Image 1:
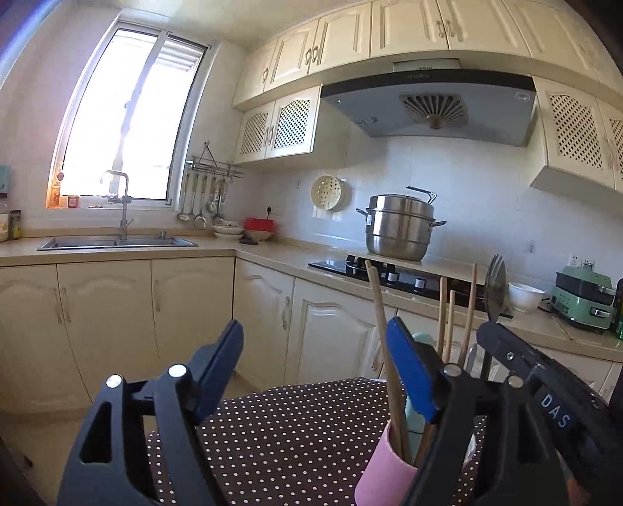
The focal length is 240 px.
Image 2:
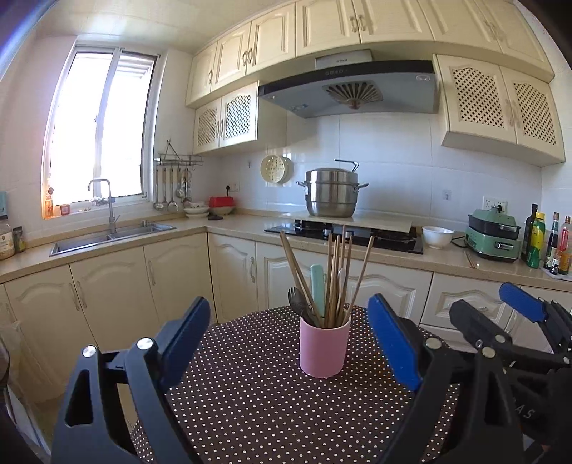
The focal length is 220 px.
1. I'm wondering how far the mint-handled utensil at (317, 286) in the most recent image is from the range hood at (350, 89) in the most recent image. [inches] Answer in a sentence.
From the range hood at (350, 89) in the most recent image to the mint-handled utensil at (317, 286) in the most recent image it is 41.4 inches.
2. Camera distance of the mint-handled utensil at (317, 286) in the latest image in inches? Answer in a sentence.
The mint-handled utensil at (317, 286) in the latest image is at a depth of 14.6 inches.
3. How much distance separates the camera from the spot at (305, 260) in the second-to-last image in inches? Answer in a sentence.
The spot at (305, 260) in the second-to-last image is at a depth of 41.8 inches.
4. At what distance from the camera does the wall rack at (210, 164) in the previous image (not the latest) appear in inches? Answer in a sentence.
Judging by eye, the wall rack at (210, 164) in the previous image (not the latest) is 57.8 inches from the camera.
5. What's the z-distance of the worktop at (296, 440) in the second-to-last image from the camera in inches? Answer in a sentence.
The worktop at (296, 440) in the second-to-last image has a depth from the camera of 9.1 inches.
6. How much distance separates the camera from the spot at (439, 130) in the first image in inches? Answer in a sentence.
Along the camera's viewing axis, the spot at (439, 130) in the first image is 37.8 inches out.
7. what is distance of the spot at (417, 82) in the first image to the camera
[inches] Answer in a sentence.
Looking through the camera, the spot at (417, 82) in the first image is about 24.5 inches away.
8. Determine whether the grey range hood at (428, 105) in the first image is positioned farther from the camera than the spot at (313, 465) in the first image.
yep
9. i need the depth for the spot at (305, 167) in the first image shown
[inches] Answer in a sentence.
The spot at (305, 167) in the first image shown has a depth from the camera of 59.7 inches.
